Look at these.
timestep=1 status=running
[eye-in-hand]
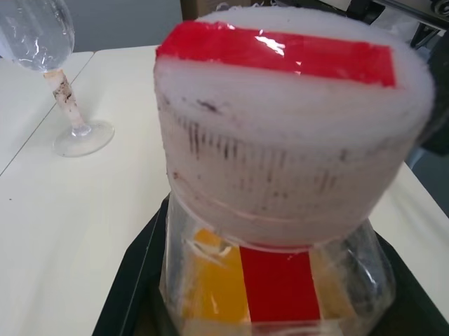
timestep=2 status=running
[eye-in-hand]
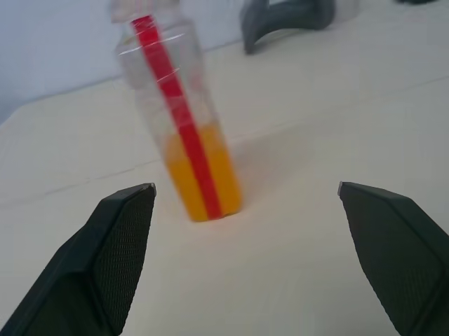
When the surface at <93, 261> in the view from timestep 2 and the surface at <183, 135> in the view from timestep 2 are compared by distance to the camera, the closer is the surface at <93, 261> in the view from timestep 2.
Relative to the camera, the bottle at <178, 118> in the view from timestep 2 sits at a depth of 6.4 in.
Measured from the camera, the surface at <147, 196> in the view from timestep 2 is 3.7 in away.
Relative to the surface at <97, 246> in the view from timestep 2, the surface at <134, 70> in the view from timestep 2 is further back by 3.3 in.
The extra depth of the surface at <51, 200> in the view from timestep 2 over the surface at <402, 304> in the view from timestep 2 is 8.7 in.
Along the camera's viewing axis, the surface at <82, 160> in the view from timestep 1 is 12.0 in out.
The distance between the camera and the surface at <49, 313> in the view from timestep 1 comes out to 7.3 in.
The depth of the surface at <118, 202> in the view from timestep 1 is 10.1 in.
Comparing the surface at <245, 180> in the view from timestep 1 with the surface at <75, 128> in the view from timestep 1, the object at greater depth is the surface at <75, 128> in the view from timestep 1.
